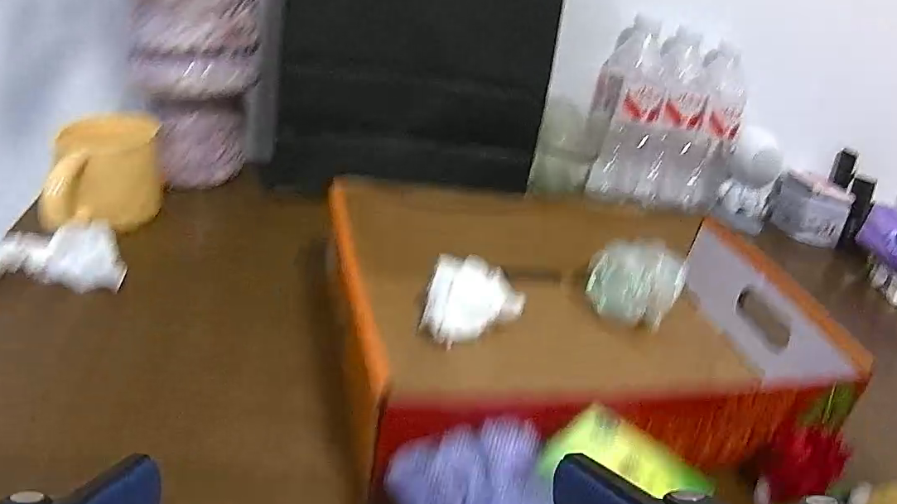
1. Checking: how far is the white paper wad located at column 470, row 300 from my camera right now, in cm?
40.2 centimetres
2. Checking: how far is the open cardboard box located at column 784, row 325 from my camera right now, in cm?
37.9 centimetres
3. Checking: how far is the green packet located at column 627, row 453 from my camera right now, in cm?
22.5 centimetres
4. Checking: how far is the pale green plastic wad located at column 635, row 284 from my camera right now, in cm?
42.2 centimetres
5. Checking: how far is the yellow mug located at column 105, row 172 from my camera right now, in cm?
46.1 centimetres
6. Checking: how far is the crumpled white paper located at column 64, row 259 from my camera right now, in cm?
41.7 centimetres
